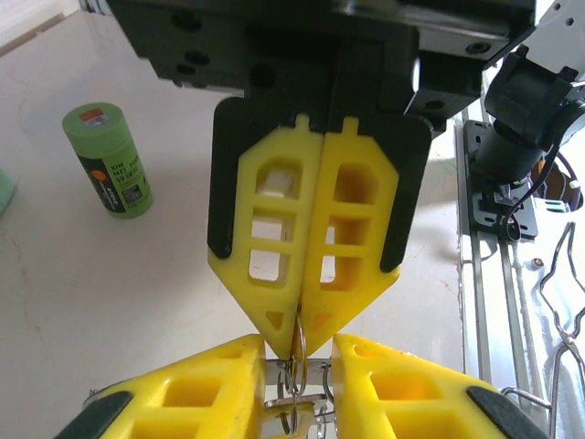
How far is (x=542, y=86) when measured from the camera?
324 mm

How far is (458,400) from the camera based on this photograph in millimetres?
61

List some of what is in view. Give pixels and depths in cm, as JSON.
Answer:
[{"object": "bright green upright cylinder", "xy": [108, 160], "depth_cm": 31.4}]

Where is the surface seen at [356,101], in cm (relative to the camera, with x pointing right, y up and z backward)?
(1.4, 2.6, -8.1)

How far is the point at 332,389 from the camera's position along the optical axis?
100 mm

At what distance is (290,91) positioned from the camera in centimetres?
8.2

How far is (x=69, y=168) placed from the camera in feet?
1.358

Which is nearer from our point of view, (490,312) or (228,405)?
(228,405)

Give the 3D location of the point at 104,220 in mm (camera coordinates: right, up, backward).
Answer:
(-195, -2, -369)

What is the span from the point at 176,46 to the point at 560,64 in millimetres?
355

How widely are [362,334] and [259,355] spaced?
0.794 ft

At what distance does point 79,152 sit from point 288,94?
0.291 m

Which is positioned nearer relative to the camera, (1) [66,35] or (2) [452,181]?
(2) [452,181]

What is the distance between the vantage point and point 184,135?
46.2 cm

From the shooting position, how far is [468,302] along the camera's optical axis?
0.332 meters

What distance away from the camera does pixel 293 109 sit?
0.082m

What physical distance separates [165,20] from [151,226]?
31.7 cm

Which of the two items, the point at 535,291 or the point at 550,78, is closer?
the point at 550,78
